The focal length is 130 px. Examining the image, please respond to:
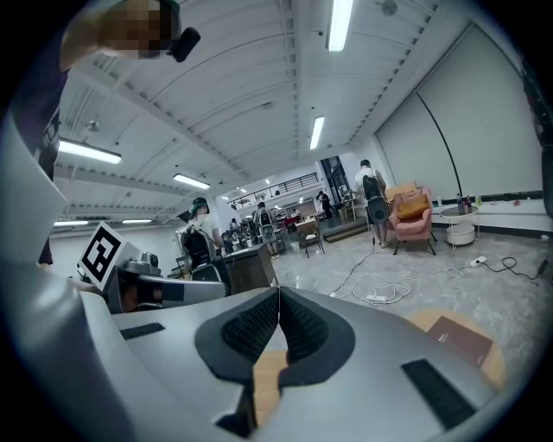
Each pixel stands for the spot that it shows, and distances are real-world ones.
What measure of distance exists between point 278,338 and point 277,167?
447.1 centimetres

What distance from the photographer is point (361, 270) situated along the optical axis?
5.575 feet

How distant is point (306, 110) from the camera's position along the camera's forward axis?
7.103 ft

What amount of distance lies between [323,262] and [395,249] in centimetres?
138.2

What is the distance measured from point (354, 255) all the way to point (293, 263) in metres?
1.385

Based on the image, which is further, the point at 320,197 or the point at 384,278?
the point at 320,197

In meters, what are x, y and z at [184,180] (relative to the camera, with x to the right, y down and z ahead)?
(-2.246, -1.037, 2.615)

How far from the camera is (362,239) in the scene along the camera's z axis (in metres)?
2.999

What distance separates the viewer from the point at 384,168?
9.843ft

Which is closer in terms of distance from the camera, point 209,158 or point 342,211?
point 209,158

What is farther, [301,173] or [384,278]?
[301,173]

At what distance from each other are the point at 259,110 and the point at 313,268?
10.230 ft

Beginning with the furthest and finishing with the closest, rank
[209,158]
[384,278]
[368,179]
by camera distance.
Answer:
[209,158] → [368,179] → [384,278]

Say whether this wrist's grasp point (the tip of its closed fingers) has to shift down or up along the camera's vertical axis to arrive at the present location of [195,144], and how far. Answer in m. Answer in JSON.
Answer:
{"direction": "up", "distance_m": 1.563}

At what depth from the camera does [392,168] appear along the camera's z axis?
2.846m

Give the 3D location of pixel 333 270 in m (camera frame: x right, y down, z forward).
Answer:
(0.913, 0.773, 2.030)

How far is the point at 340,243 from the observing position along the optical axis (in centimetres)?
341.8

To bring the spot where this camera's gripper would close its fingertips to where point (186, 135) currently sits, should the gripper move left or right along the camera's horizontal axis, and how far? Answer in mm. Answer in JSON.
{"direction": "left", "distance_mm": 1597}

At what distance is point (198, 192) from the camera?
415.3cm

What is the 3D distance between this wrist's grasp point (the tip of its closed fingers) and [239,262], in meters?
1.814

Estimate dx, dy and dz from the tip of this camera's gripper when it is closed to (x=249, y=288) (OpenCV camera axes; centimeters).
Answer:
(-43.2, 88.7, 166.7)

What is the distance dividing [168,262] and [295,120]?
6987mm

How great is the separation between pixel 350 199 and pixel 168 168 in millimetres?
5666

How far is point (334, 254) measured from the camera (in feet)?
9.045

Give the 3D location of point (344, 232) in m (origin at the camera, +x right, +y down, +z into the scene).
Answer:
(2.046, 0.256, 3.867)

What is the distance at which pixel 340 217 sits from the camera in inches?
209.88

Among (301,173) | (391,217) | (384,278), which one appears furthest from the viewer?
(301,173)
